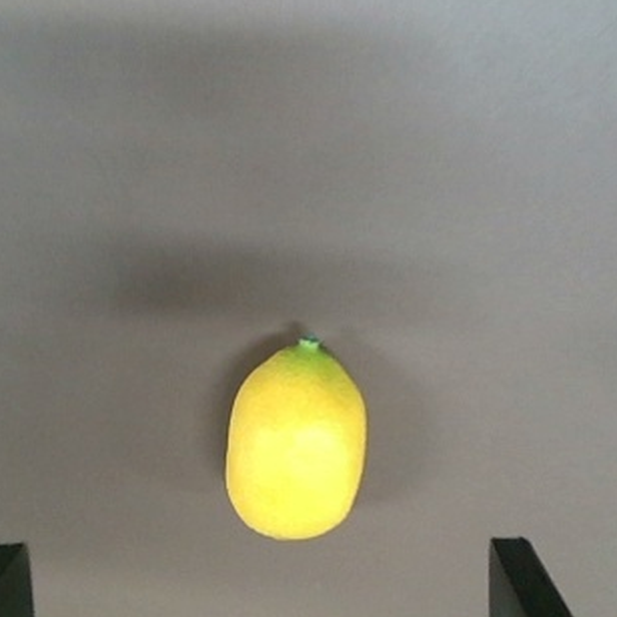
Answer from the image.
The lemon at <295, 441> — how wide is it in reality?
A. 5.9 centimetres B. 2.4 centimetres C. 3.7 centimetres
A.
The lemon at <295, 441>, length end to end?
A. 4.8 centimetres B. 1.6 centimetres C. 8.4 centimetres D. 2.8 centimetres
C.
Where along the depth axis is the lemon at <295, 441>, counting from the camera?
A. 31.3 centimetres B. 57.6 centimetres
A.
